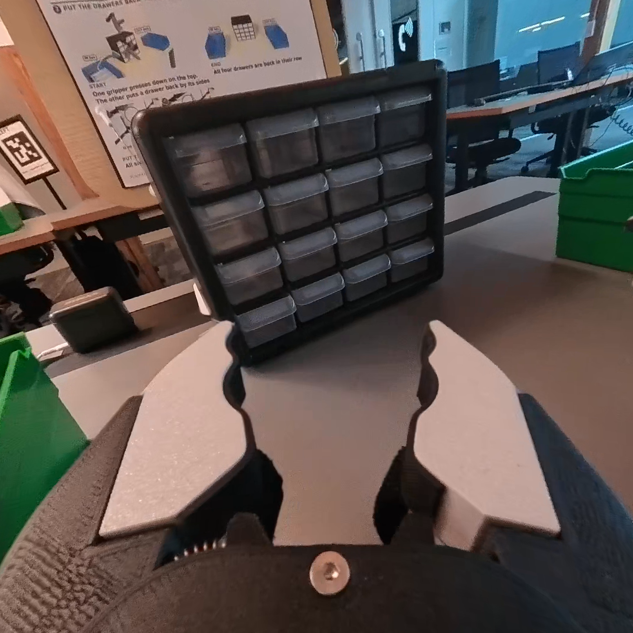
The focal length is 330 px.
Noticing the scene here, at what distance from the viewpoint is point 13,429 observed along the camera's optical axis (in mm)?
171

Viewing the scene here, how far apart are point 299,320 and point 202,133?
176 mm

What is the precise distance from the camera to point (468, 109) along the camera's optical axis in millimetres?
2212

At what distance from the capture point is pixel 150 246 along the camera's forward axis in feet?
13.088

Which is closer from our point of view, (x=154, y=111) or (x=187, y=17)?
(x=154, y=111)

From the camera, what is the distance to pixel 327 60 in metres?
0.459

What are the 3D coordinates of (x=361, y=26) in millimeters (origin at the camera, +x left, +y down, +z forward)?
(-558, -3416, 4283)

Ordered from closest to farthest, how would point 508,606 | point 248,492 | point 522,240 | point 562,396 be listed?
point 508,606 → point 248,492 → point 562,396 → point 522,240

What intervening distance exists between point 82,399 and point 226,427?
35.4 centimetres

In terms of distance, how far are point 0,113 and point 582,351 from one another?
4.867 meters

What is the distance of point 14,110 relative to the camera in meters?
3.394

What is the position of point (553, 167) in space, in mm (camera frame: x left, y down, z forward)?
(-1998, -1222, 2787)

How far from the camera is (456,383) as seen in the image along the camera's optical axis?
88 mm

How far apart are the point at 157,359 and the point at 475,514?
1.293 ft

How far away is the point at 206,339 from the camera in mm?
113

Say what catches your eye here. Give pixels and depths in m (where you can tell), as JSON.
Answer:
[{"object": "cabinet", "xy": [437, 167], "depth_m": 0.342}, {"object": "worktop", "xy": [493, 357]}]

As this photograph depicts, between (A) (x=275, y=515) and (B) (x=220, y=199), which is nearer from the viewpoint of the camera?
(A) (x=275, y=515)

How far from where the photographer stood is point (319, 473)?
0.694 feet
